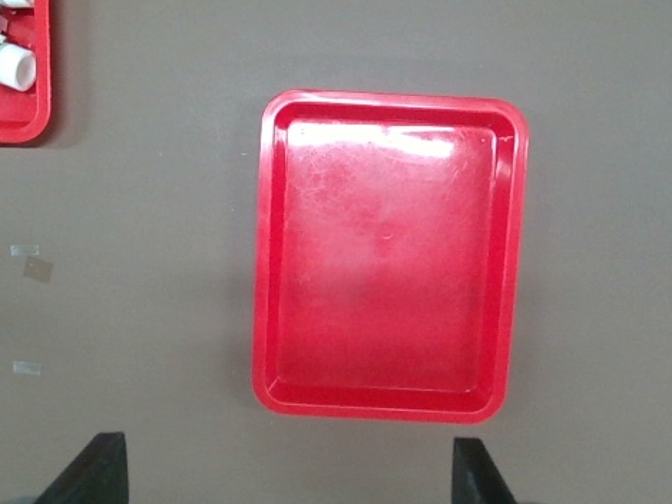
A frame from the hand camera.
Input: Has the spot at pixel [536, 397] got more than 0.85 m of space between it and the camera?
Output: no
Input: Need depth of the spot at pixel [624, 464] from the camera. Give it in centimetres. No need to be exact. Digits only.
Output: 61
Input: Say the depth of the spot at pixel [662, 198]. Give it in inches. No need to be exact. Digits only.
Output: 23
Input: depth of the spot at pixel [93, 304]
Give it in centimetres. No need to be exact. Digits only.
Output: 60
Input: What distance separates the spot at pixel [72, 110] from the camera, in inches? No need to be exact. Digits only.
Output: 22
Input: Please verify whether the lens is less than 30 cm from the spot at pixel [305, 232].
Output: no
